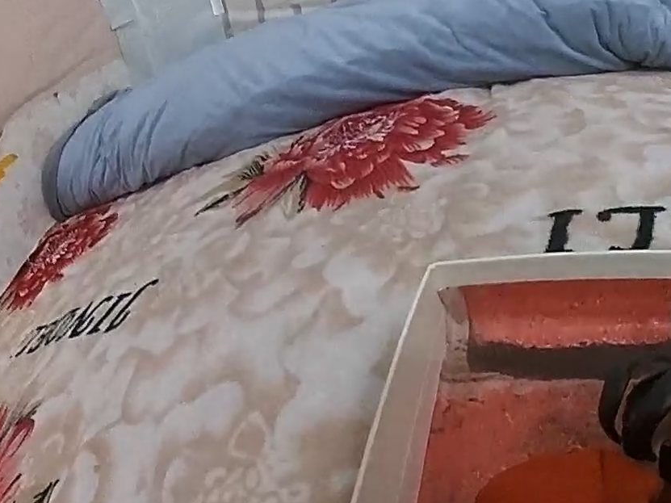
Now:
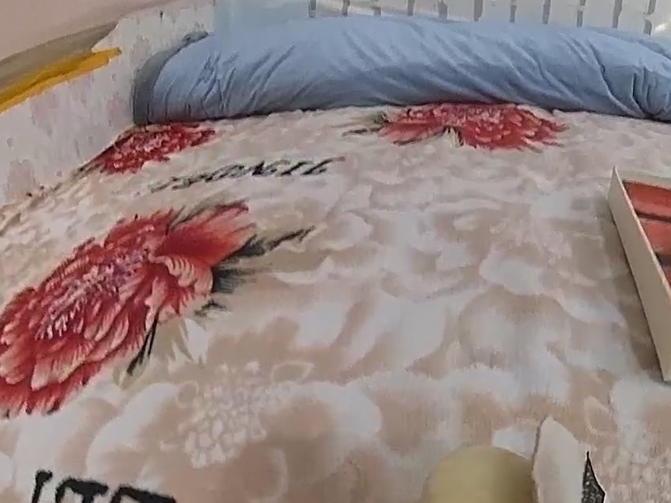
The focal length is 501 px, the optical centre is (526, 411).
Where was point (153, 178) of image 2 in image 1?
[33, 321]
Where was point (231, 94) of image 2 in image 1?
[124, 169]
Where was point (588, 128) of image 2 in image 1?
[524, 111]
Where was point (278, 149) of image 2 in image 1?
[122, 265]
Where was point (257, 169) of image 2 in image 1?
[79, 322]
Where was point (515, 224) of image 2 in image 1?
[240, 466]
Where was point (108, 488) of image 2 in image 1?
out of view
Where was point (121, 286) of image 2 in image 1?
out of view
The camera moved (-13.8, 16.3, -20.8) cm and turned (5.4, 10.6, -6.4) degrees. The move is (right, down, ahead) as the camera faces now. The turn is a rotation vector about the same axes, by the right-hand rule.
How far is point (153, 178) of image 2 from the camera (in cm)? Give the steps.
In image 1: (33, 321)
Lens distortion: too large to triangulate
Depth ≈ 46.4 cm
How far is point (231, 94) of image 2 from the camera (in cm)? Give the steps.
In image 1: (124, 169)
Lens distortion: too large to triangulate
Depth ≈ 63.4 cm
